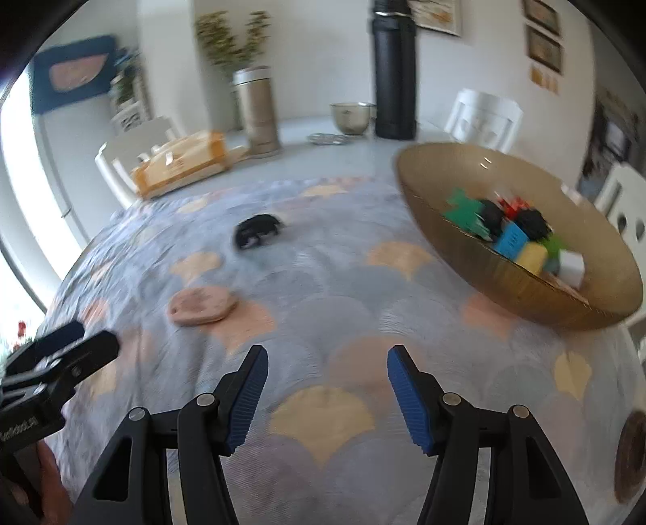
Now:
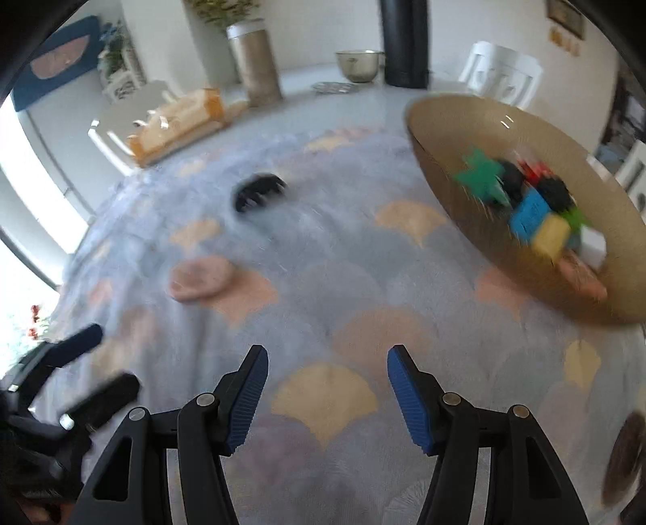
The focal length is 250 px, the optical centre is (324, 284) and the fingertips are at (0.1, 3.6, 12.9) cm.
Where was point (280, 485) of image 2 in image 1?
[275, 506]
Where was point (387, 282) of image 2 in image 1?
[379, 311]
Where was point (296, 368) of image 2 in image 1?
[293, 391]
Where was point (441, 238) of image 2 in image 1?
[428, 273]
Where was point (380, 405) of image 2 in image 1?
[377, 423]
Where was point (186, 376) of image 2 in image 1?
[182, 396]
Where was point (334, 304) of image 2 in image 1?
[330, 332]
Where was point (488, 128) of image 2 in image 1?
[469, 171]
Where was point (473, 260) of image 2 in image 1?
[458, 290]
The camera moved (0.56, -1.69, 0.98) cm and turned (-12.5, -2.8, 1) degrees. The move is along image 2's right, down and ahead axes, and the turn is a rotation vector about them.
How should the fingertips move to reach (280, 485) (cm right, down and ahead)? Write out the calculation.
Same point in image 1: (275, 506)
Lens distortion: too large to triangulate
Depth by eye ≈ 10.2 cm
Right of the camera ≈ -2.4 cm
Down from the camera ≈ 11.0 cm
Offset = (right, down, depth) - fingertips = (-2.4, 11.0, 10.2) - (0.1, 3.6, 12.9) = (-2.5, 7.4, -2.7) cm
Between the fingers? no
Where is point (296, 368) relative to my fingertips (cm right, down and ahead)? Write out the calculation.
Same point in image 1: (293, 391)
Lens distortion: too large to triangulate
Depth by eye ≈ 13.7 cm
Right of the camera ≈ -1.6 cm
Down from the camera ≈ 4.9 cm
Offset = (right, down, depth) - fingertips = (-1.6, 4.9, 13.7) - (0.1, 3.6, 12.9) = (-1.7, 1.3, 0.8) cm
Between the fingers? maybe
